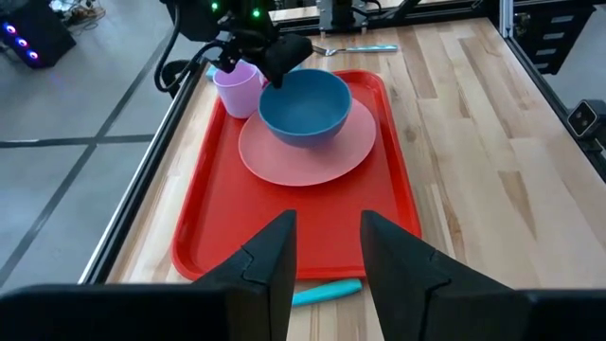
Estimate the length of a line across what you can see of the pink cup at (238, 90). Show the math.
True size: about 8.0 cm
Edge pixels: (221, 98), (260, 82)
Size in the image = sqrt((260 - 221)^2 + (98 - 82)^2) = 42 px
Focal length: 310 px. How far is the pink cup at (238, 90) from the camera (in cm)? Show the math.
Depth = focal length * true size / size in the image = 310 * 8.0 / 42 = 59.0 cm
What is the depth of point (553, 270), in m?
0.371
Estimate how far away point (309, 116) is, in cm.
57.6
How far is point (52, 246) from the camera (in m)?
1.571
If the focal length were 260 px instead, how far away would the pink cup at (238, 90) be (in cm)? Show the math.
Depth = focal length * true size / size in the image = 260 * 8.0 / 42 = 49.5 cm
